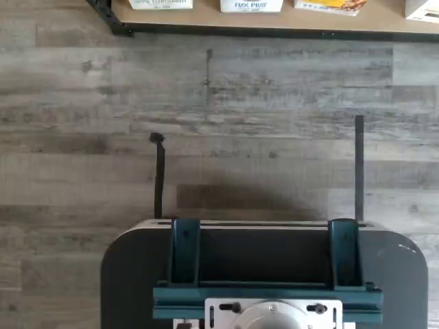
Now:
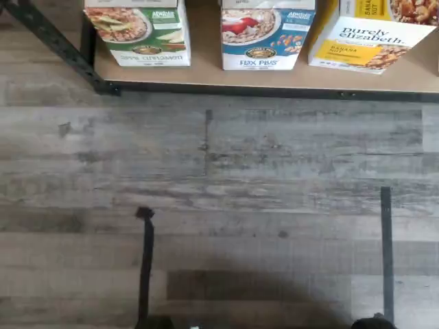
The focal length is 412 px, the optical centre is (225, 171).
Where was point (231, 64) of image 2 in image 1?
[227, 7]
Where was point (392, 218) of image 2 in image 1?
[364, 141]
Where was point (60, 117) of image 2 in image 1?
[83, 56]
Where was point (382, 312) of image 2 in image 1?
[353, 218]
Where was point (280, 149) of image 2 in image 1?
[271, 83]
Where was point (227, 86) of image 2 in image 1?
[225, 26]
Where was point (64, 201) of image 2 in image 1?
[89, 128]
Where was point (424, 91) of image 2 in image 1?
[393, 30]
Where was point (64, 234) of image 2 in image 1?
[91, 155]
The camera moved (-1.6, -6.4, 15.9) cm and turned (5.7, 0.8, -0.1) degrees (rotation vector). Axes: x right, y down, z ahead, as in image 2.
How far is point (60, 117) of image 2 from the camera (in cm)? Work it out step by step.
Same point in image 1: (83, 56)
Lens distortion: small
Without the rotation = (83, 56) rotated by (-5.7, -0.8, 0.1) degrees = (80, 98)
Shift in x = 80 − 60 = 20 px
Pixels from centre = 80 − 225 = -145 px
Depth = (focal length × move right − pixels from centre × move ahead) ÷ shift = (412 × (-1.6) − (-145) × 15.9) ÷ 20 = (-659.2 − (-2305.5)) ÷ 20 = 1646.3 ÷ 20 = 82.3 cm
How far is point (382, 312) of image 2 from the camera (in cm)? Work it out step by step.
Same point in image 1: (353, 218)
Lens distortion: small
Without the rotation = (353, 218) rotated by (-5.7, -0.8, 0.1) degrees = (349, 260)
Shift in y = 260 − 312 = -52 px
Pixels from centre = 260 − 171 = 89 px
Depth = (focal length × move down − pixels from centre × move ahead) ÷ shift = (412 × (-6.4) − 89 × 15.9) ÷ (-52) = (-2636.8 − 1415.1) ÷ (-52) = -4051.9 ÷ (-52) = 77.9 cm
